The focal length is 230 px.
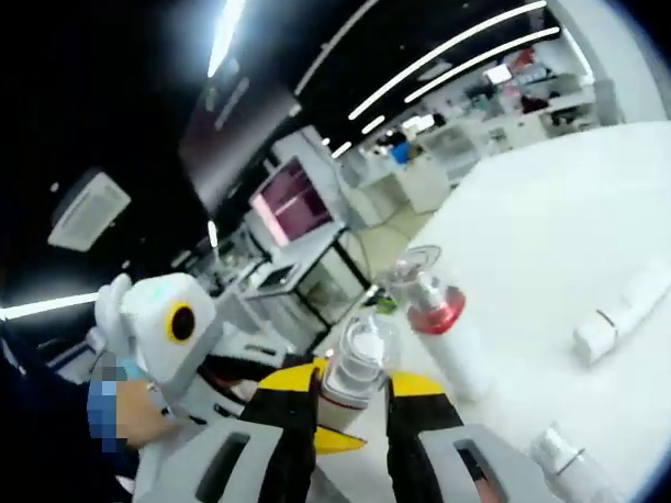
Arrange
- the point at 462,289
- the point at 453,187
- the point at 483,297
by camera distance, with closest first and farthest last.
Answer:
the point at 483,297, the point at 462,289, the point at 453,187

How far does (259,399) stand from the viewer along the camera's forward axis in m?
0.068

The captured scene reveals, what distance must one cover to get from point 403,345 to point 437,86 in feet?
16.318

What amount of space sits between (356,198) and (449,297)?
11.806ft

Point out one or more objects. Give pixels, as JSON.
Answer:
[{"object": "clear cap", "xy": [359, 356]}]

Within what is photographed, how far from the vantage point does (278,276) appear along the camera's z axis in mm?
586

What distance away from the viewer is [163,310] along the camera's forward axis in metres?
0.107

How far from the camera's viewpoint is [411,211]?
338.2 centimetres

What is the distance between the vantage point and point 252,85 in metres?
0.466

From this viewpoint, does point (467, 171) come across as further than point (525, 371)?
Yes

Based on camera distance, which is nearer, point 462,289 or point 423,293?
point 423,293

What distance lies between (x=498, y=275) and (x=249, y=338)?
1.119 feet

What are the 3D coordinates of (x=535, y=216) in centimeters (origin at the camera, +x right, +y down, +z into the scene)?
(38.2, -7.3, 32.3)

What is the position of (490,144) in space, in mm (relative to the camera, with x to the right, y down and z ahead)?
(1305, -948, 1526)

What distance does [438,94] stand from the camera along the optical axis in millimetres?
3519

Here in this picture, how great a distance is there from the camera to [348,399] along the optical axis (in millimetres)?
92

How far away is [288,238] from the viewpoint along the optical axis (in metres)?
0.820

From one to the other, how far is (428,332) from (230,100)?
72.9 cm
